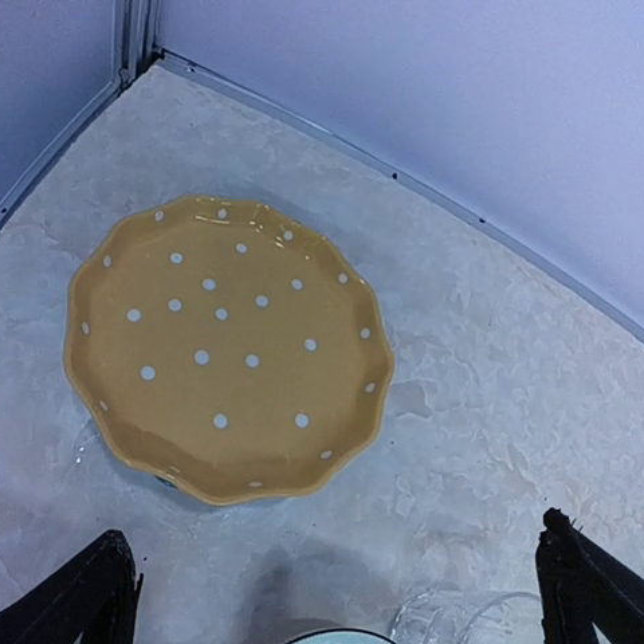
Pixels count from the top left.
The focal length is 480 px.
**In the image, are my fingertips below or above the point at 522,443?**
Below

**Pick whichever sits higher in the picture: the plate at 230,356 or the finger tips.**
The plate at 230,356

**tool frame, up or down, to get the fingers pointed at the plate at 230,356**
Down

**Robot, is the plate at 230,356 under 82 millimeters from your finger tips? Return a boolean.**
False

